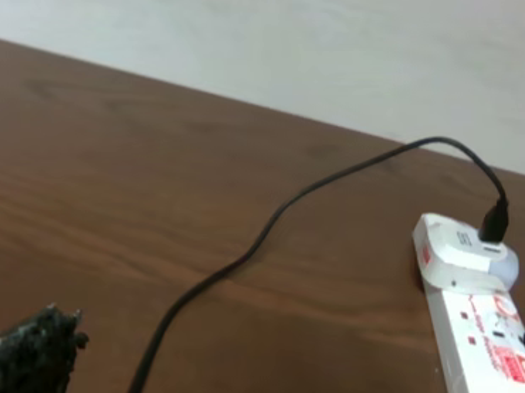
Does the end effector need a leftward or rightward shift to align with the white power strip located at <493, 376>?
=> right
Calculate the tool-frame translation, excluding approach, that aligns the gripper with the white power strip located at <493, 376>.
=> right 12.2 centimeters / down 15.2 centimeters
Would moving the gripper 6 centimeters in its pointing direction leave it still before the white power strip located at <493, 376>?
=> yes
